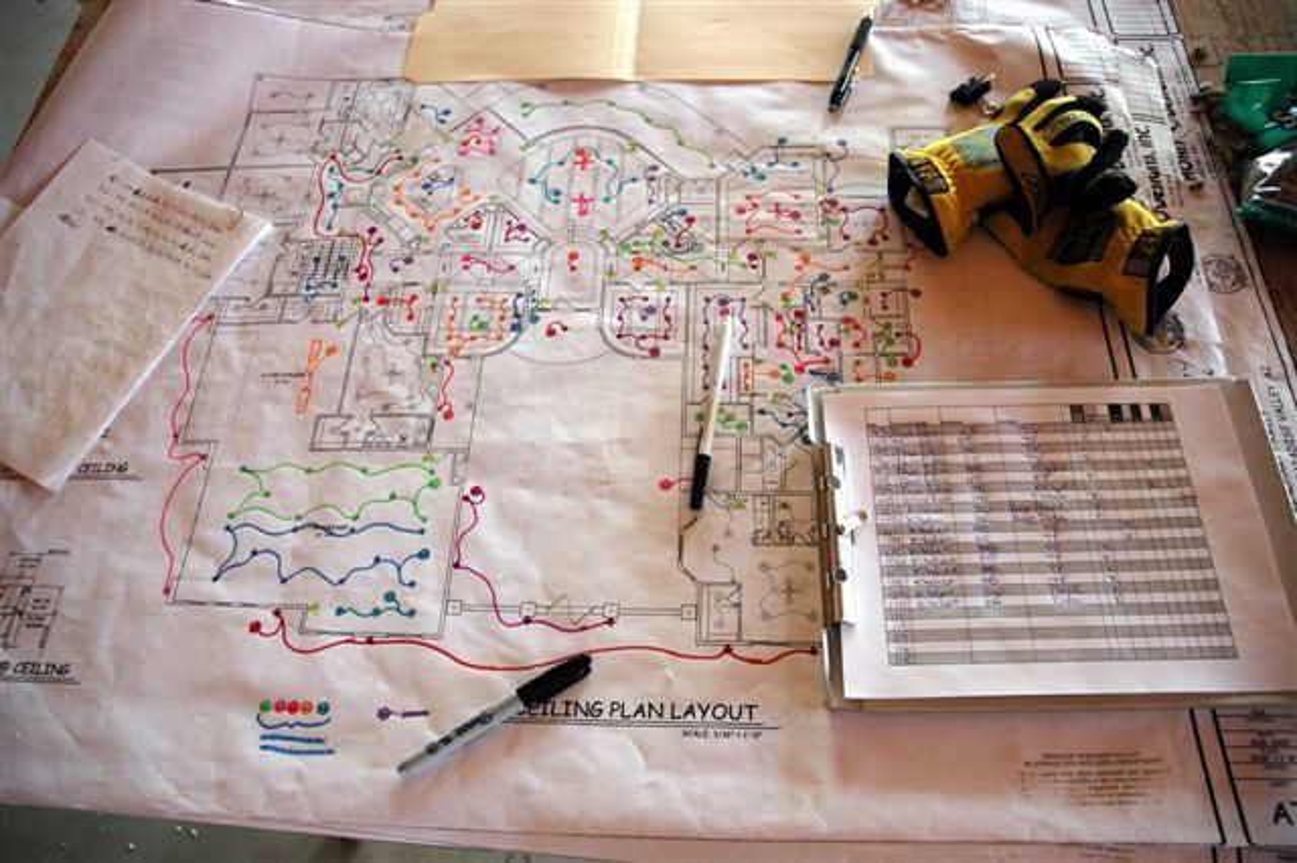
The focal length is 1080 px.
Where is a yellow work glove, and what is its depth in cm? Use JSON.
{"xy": [987, 181], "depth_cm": 81.9}
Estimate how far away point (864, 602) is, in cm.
71.5
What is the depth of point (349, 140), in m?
0.929
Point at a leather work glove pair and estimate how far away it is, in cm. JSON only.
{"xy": [1046, 203], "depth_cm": 80.2}
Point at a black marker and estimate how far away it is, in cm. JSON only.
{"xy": [501, 712], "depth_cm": 70.4}
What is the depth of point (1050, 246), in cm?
81.3
